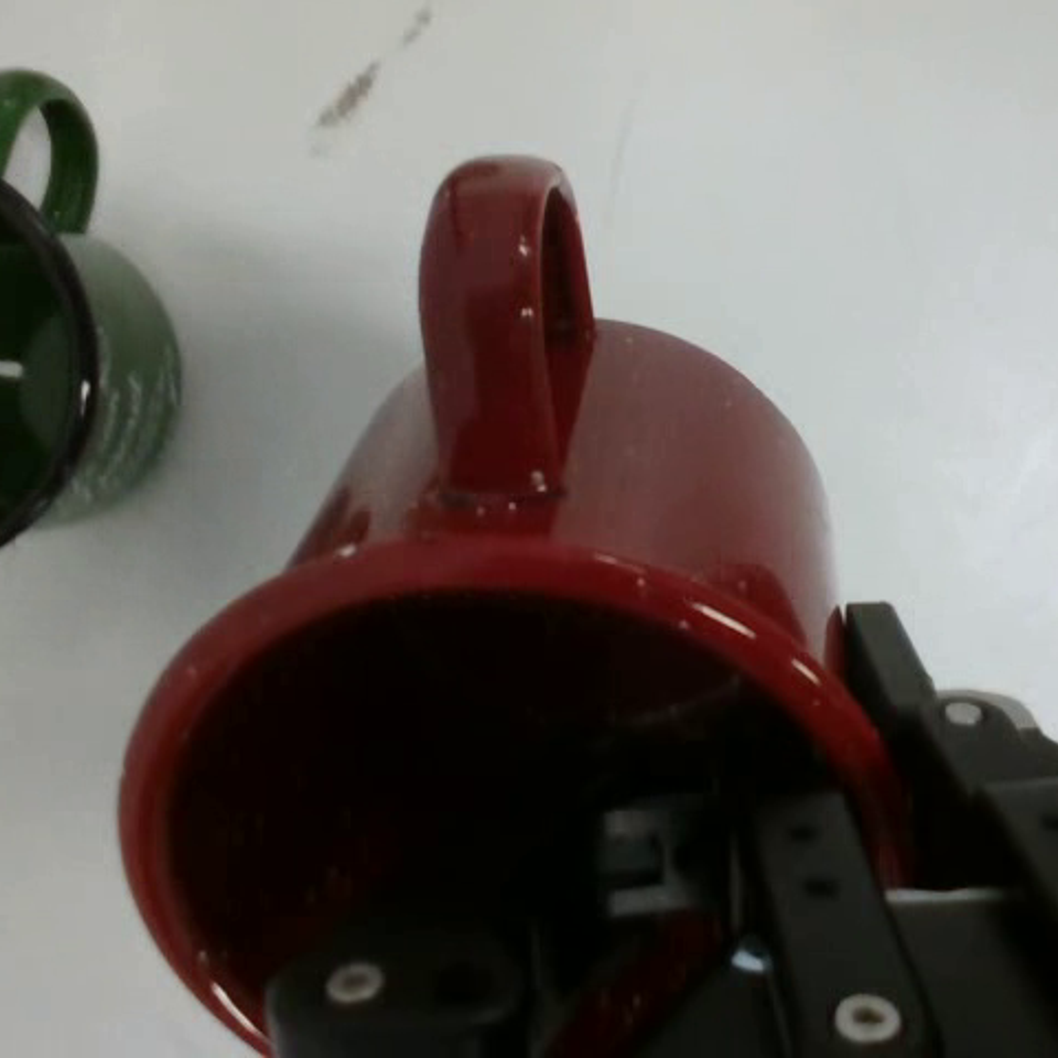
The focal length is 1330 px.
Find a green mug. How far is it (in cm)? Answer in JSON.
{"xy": [45, 351], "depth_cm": 34.8}
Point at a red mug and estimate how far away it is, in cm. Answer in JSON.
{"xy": [563, 549], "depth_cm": 12.8}
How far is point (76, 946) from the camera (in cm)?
35.8
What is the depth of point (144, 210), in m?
0.342
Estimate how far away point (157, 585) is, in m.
0.350
